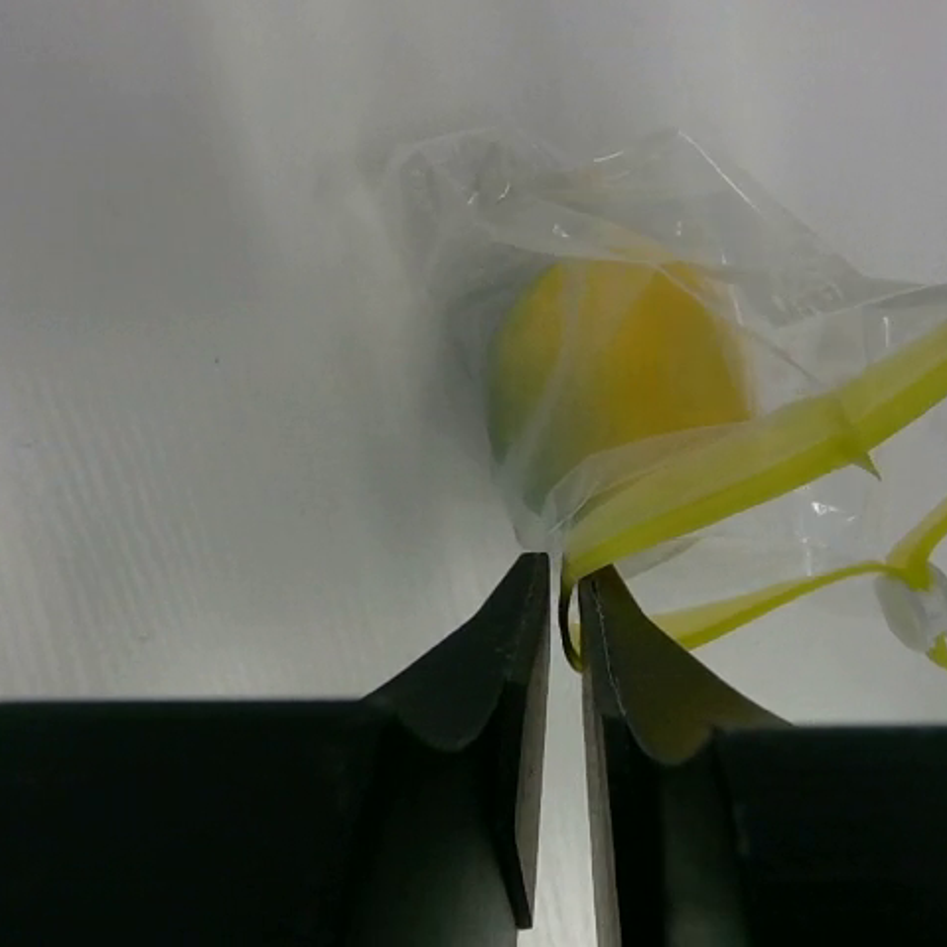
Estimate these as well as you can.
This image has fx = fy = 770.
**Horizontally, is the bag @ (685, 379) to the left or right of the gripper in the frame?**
right

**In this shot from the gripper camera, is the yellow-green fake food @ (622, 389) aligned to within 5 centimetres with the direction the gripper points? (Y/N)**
Y.

